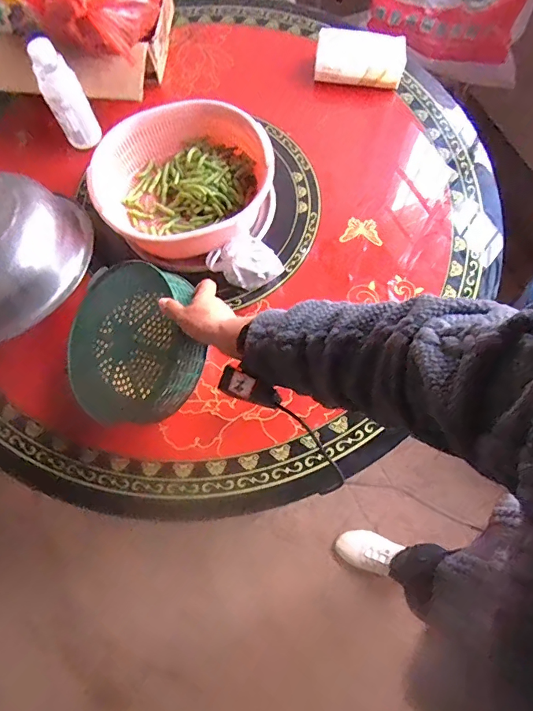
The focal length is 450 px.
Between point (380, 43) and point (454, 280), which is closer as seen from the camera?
point (454, 280)

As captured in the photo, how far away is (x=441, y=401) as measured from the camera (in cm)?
27.6

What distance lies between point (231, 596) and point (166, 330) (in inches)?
33.62

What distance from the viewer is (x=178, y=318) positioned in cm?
56.3

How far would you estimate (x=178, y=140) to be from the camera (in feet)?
2.76

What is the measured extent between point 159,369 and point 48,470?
0.891ft

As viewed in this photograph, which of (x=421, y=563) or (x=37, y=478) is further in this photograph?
(x=421, y=563)

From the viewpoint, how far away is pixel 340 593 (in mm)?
1170

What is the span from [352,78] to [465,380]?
86.6 cm

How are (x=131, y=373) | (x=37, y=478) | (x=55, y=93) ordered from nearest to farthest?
(x=131, y=373)
(x=37, y=478)
(x=55, y=93)

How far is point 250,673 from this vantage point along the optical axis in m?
1.10

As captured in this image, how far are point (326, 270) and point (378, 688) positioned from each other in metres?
0.99

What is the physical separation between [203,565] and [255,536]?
15.4cm

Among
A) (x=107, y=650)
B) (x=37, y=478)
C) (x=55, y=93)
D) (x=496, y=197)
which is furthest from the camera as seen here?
(x=107, y=650)

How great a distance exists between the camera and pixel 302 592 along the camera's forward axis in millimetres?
1171

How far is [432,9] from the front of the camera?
3.500 ft

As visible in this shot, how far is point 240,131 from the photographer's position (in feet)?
2.73

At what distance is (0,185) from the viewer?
73.0 cm

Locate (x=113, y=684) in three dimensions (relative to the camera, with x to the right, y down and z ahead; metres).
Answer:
(-0.392, 0.841, 1.146)

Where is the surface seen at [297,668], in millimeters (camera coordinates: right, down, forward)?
(75, 755, 1082)

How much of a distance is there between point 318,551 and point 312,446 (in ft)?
2.06

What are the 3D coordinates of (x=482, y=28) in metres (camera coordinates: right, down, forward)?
(0.500, -0.759, 1.039)

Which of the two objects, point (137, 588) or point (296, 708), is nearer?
point (296, 708)
